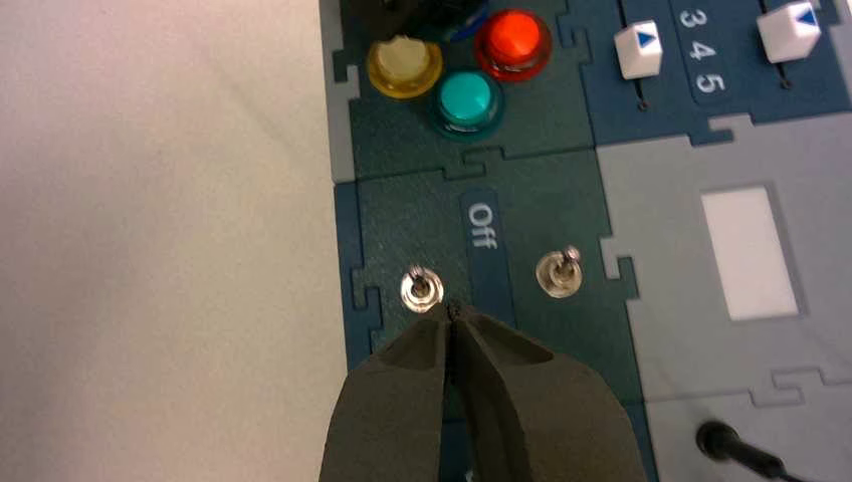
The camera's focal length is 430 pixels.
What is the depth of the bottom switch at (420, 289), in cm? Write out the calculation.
Physical size ~ 1.8 cm
Endpoints: (400, 289), (444, 289)
Size in pixels = 444 - 400 = 44 px
Depth = focal length * physical size / size in pixels = 430 * 1.8 / 44 = 17.6 cm
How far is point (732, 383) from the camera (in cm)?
15.6
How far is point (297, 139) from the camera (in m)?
0.285
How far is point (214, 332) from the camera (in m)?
0.267
